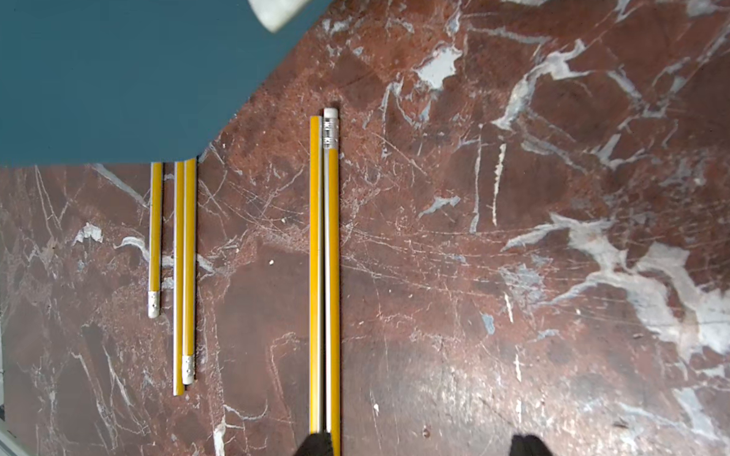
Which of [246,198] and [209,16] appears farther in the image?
[246,198]

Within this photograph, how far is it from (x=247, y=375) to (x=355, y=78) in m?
0.183

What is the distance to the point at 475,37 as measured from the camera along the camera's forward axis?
168mm

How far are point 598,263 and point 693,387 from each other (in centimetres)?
5.0

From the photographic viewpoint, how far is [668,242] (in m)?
0.132

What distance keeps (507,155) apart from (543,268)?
4.5cm

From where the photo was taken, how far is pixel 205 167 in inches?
11.29

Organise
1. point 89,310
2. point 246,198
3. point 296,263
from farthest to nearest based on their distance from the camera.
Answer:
1. point 89,310
2. point 246,198
3. point 296,263

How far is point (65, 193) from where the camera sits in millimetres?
411

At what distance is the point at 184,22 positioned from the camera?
4.30 inches

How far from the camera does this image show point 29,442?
1.654 ft

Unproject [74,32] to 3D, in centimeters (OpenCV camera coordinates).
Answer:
(-6.3, -4.1, 10.0)

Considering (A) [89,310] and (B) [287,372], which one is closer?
(B) [287,372]

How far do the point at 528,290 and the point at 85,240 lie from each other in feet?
1.251

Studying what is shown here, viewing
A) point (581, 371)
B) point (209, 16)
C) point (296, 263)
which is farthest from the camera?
point (296, 263)

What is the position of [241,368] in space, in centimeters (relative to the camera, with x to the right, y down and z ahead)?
(-7.5, 8.3, 27.9)

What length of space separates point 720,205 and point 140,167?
35.4cm

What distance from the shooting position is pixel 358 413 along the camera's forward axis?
0.224 m

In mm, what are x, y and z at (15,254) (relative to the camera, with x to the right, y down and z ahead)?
(-361, 25, 490)

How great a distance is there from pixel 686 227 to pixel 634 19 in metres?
0.071

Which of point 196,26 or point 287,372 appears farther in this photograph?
point 287,372

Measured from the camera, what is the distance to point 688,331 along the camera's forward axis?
131mm

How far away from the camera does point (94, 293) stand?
39.1 centimetres
